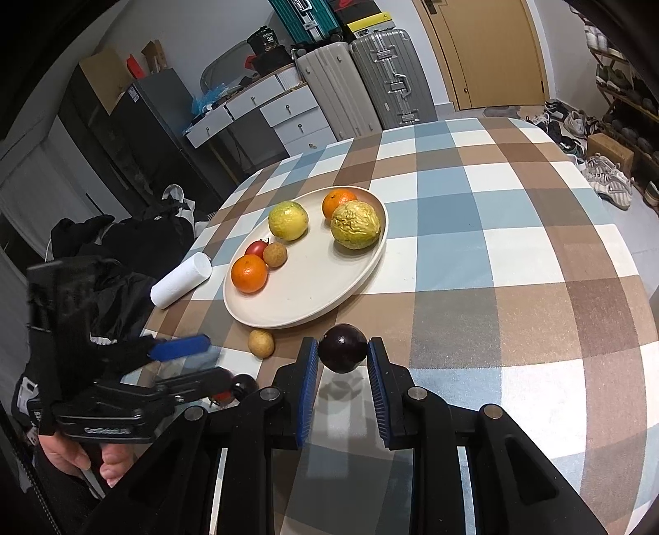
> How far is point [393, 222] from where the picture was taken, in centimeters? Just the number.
26.3
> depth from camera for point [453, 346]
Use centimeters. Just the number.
16.1
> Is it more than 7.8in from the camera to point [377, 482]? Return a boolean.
false
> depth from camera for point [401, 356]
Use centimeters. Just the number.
17.3
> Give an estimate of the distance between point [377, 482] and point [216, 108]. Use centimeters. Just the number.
189.4
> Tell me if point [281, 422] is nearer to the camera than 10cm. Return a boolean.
true
